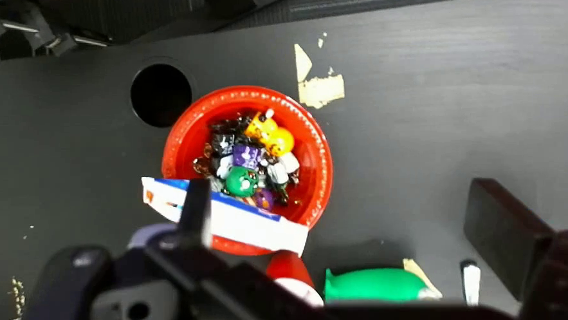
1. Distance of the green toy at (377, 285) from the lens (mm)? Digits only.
505
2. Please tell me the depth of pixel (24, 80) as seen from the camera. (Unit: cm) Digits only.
53.2
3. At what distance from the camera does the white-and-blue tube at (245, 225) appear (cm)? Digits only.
46.7
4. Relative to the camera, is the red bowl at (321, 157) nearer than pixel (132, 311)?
No.
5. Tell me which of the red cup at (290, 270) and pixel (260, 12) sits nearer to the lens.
red cup at (290, 270)
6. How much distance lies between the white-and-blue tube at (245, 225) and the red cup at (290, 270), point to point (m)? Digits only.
0.064
